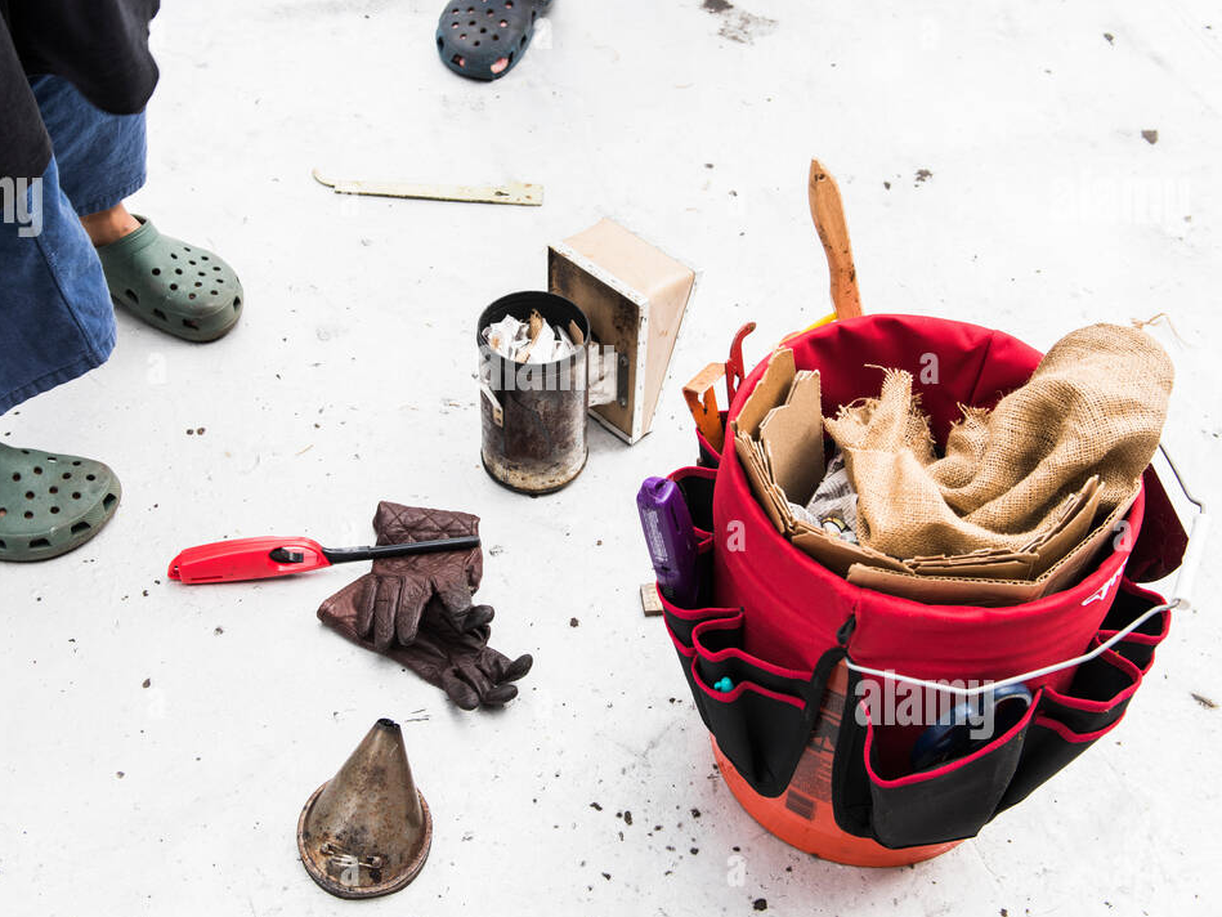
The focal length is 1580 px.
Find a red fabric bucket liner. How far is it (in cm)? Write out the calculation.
Position in the image: (902, 636)
Edge pixels: (841, 857), (972, 330)
Size in the image = √((972 - 841)² + (857 - 330)²) = 543 px
True size ≈ 41.9 cm
Depth = focal length · true size / size in the image = 1580 · 41.9 / 543 = 121.9 cm
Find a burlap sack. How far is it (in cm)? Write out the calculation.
Position in the image: (1008, 447)
Edge pixels: (858, 504), (1169, 387)
Size in the image = √((1169 - 858)² + (504 - 387)²) = 332 px
True size ≈ 25.7 cm
Depth = focal length · true size / size in the image = 1580 · 25.7 / 332 = 122.3 cm
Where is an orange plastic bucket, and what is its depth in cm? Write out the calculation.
Position in the image: (817, 799)
Edge pixels: (716, 743), (877, 866)
Size in the image = √((877 - 716)² + (866 - 743)²) = 203 px
True size ≈ 17.1 cm
Depth = focal length · true size / size in the image = 1580 · 17.1 / 203 = 133.1 cm
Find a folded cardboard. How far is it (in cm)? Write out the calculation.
Position in the image: (996, 587)
Edge pixels: (847, 581), (1115, 531)
Size in the image = √((1115 - 847)² + (581 - 531)²) = 273 px
True size ≈ 19.5 cm
Depth = focal length · true size / size in the image = 1580 · 19.5 / 273 = 112.9 cm
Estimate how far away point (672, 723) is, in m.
1.49
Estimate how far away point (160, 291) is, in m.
1.81
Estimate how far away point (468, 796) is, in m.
1.43
